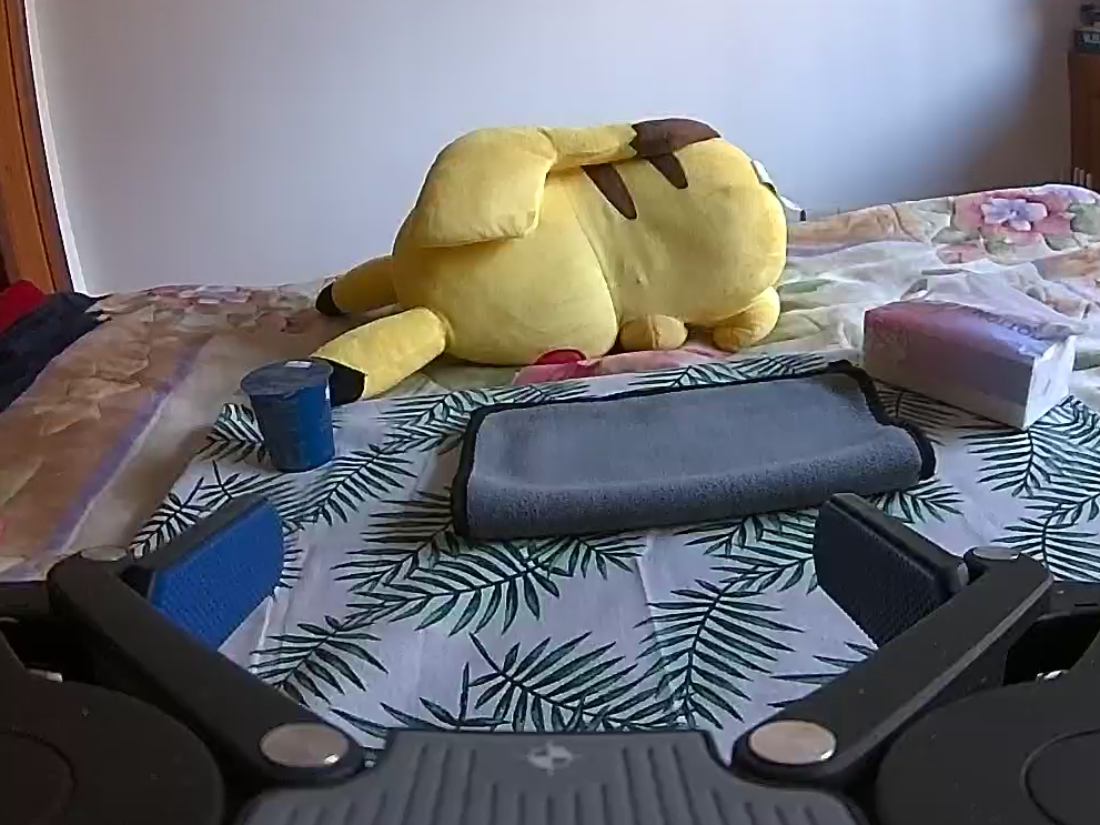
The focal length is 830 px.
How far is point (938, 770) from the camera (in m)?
0.053
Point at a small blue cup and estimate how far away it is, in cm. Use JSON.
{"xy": [290, 414], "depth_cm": 55.4}
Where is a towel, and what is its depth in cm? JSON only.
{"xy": [684, 453], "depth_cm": 52.6}
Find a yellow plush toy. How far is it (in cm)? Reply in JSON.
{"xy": [591, 252], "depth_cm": 77.0}
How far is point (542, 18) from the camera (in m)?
1.691
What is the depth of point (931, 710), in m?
0.065
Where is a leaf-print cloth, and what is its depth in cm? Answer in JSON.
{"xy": [546, 640], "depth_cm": 38.0}
